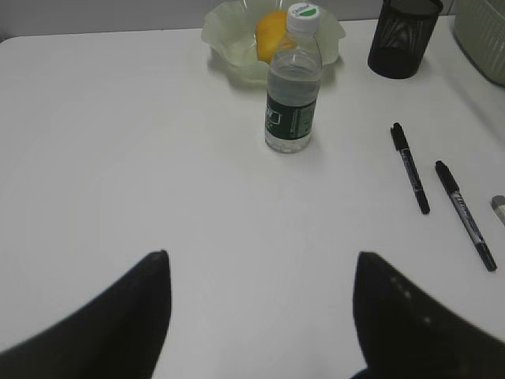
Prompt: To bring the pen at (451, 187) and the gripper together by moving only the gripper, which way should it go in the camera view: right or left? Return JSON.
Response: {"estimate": "right"}

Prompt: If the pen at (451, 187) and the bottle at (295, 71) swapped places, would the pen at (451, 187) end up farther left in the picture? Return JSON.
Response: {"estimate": "yes"}

